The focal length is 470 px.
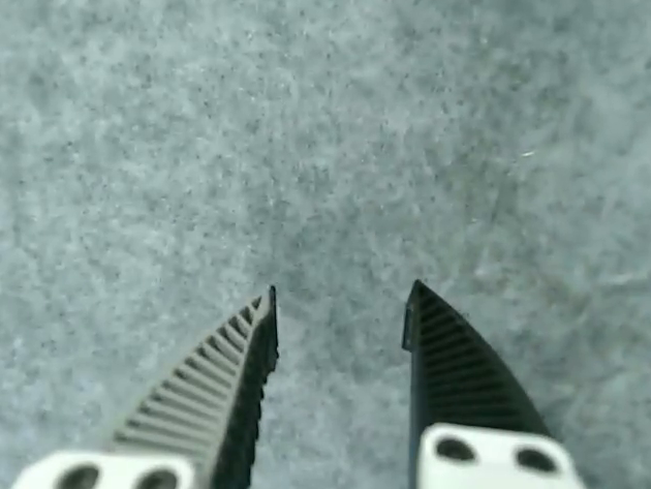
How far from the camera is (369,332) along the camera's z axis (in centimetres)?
13.0

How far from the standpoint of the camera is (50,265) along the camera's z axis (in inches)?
4.80

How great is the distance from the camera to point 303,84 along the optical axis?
0.399ft

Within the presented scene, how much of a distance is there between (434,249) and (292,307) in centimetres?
4.1

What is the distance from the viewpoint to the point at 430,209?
126mm

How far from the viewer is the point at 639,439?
0.457ft

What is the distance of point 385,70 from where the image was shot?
12.3 cm

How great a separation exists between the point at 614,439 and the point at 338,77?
130 millimetres

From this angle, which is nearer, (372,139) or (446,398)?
(446,398)

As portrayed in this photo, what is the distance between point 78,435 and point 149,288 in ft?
0.15

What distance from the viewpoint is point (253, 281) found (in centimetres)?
12.6

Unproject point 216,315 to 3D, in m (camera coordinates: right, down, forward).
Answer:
(-0.029, 0.019, 0.126)

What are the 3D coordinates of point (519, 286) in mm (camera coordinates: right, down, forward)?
(53, 12, 130)

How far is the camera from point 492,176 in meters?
0.13

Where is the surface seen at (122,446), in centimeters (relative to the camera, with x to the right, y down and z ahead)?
(-3.3, 3.3, 7.7)

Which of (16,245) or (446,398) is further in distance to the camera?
(16,245)

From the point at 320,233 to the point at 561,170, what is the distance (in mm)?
67

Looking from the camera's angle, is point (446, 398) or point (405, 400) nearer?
point (446, 398)

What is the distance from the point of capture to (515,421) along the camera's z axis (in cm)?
8.2

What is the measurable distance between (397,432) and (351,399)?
17mm

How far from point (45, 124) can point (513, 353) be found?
5.45 inches
